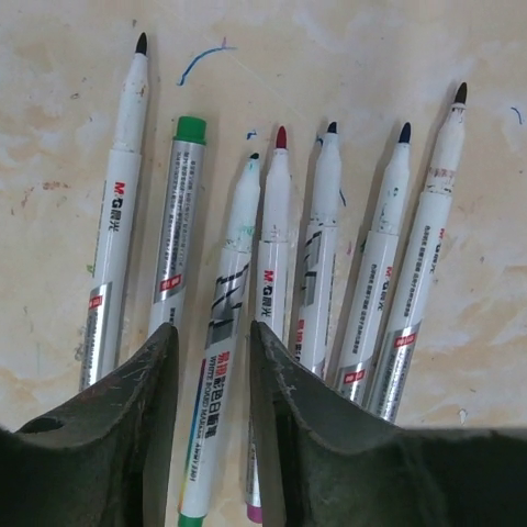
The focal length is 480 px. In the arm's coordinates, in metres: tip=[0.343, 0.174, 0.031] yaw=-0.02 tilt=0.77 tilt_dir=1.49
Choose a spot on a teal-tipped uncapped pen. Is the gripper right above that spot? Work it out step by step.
Teal-tipped uncapped pen: at (237, 264)
Going straight down, the gripper lands at: (214, 326)
Offset right in the image ≈ 0.008 m
Offset up in the image ≈ 0.020 m
Image right, in the arm's axes = (cos(yaw), sin(yaw)) = (cos(-0.02), sin(-0.02)) = (1.000, -0.020)
Image up, in the arm's axes = (-sin(yaw), cos(yaw)) = (0.020, 1.000)
Move = offset right × image right + offset up × image up = 0.008 × (1.000, -0.020) + 0.020 × (0.020, 1.000) = (0.008, 0.020) m
New position = tip + move = (0.343, 0.174) + (0.008, 0.020) = (0.351, 0.194) m
Distance to move = √(0.008² + 0.020²) = 0.022 m
Lined up (within 0.02 m)? 0.022 ≥ 0.02, so no
